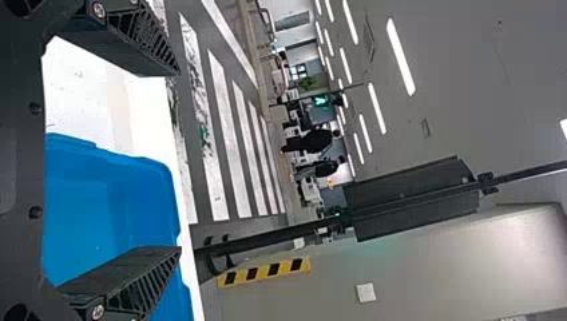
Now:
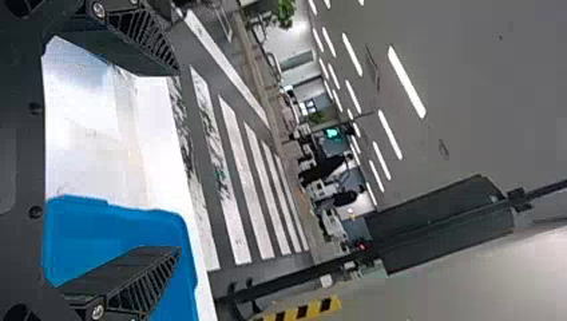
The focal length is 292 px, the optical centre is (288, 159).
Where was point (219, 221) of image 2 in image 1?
[200, 177]
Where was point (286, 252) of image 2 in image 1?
[263, 213]
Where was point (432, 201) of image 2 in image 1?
[408, 177]
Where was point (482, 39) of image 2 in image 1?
[481, 21]
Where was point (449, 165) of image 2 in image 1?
[430, 144]
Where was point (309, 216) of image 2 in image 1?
[289, 181]
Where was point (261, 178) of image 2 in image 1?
[245, 139]
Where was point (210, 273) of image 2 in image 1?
[188, 226]
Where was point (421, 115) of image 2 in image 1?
[410, 93]
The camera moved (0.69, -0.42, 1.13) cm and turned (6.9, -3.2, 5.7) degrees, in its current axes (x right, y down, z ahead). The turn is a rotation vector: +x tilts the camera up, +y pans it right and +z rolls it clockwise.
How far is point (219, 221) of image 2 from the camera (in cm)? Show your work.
In image 1: (200, 177)
Lens distortion: small
Without the rotation = (200, 177) rotated by (-6.9, 3.2, -5.7) degrees = (220, 220)
Disparity in x = 220 - 219 = 1 px, too small to triangulate
Depth by eye ~ 261.9 cm
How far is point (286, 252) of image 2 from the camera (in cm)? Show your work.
In image 1: (263, 213)
Lens distortion: small
Without the rotation = (263, 213) rotated by (-6.9, 3.2, -5.7) degrees = (286, 252)
Disparity in x = 286 - 286 = 0 px, too small to triangulate
Depth by eye ~ 444.3 cm
